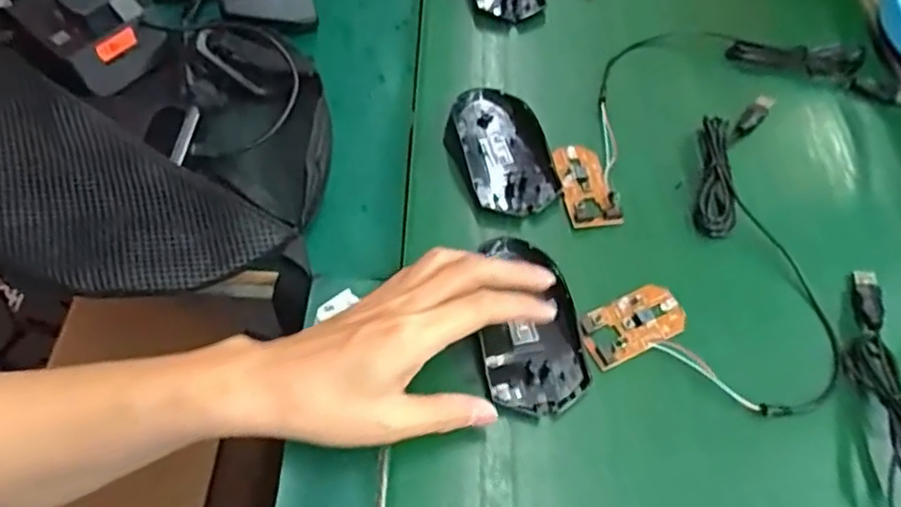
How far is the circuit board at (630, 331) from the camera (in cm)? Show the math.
Edges: (585, 347), (679, 301)
Actual size ~ 6.4 cm
Apparent size = sqrt((679 - 585)**2 + (347 - 301)**2) = 105 px
Focal length ~ 640 px
Depth = focal length * actual size / apparent size = 640 * 6.4 / 105 = 39.0 cm
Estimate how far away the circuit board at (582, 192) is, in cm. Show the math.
Edges: (572, 145), (599, 227)
Actual size ~ 6.0 cm
Apparent size = sqrt((599 - 572)**2 + (227 - 145)**2) = 86 px
Depth = focal length * actual size / apparent size = 640 * 6.0 / 86 = 44.7 cm
